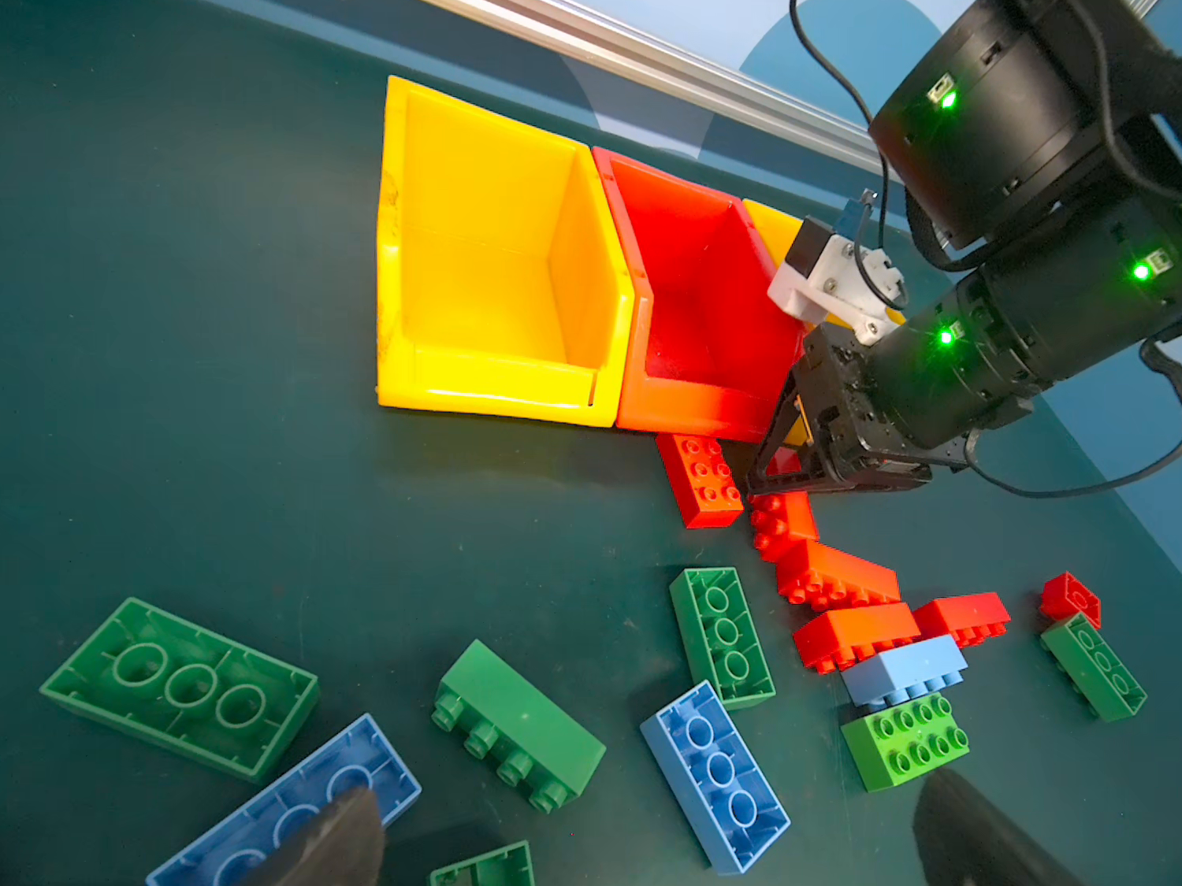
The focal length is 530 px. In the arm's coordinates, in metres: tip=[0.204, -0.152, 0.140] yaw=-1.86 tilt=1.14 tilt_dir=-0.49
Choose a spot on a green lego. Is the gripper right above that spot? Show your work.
Green lego: pixel (548, 753)
Going straight down, the gripper lands at: (499, 859)
Gap right in the image ~ 0.010 m
Gap up in the image ~ 0.029 m
Image right, in the arm's axes = (cos(yaw), sin(yaw)) = (cos(-1.86), sin(-1.86)) = (-0.285, -0.958)
Image up, in the arm's axes = (-sin(yaw), cos(yaw)) = (0.958, -0.285)
Move = gap right * image right + gap up * image up = 0.010 * (-0.285, -0.958) + 0.029 * (0.958, -0.285) = (0.025, -0.018) m
Goal = tip + move = (0.204, -0.152) + (0.025, -0.018) = (0.229, -0.170) m
Length of the move = sqrt(0.025**2 + (-0.018)**2) = 0.031 m
Lined up (within 0.02 m)? 0.031 >= 0.02, so no
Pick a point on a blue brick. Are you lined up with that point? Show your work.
Blue brick: pixel (715, 779)
Going straight down, the gripper lands at: (499, 859)
Gap right in the image ~ 0.089 m
Gap up in the image ~ 0.028 m
Image right, in the arm's axes = (cos(yaw), sin(yaw)) = (cos(-1.86), sin(-1.86)) = (-0.285, -0.958)
Image up, in the arm's axes = (-sin(yaw), cos(yaw)) = (0.958, -0.285)
Move = gap right * image right + gap up * image up = 0.089 * (-0.285, -0.958) + 0.028 * (0.958, -0.285) = (0.001, -0.093) m
Goal = tip + move = (0.204, -0.152) + (0.001, -0.093) = (0.205, -0.245) m
Length of the move = sqrt(0.001**2 + (-0.093)**2) = 0.093 m
Lined up (within 0.02 m)? 0.093 >= 0.02, so no
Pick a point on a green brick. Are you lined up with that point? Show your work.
Green brick: pixel (721, 641)
Going straight down, the gripper lands at: (499, 859)
Gap right in the image ~ 0.092 m
Gap up in the image ~ 0.083 m
Image right, in the arm's axes = (cos(yaw), sin(yaw)) = (cos(-1.86), sin(-1.86)) = (-0.285, -0.958)
Image up, in the arm's axes = (-sin(yaw), cos(yaw)) = (0.958, -0.285)
Move = gap right * image right + gap up * image up = 0.092 * (-0.285, -0.958) + 0.083 * (0.958, -0.285) = (0.053, -0.112) m
Goal = tip + move = (0.204, -0.152) + (0.053, -0.112) = (0.257, -0.264) m
Length of the move = sqrt(0.053**2 + (-0.112)**2) = 0.124 m
Lined up (within 0.02 m)? 0.124 >= 0.02, so no
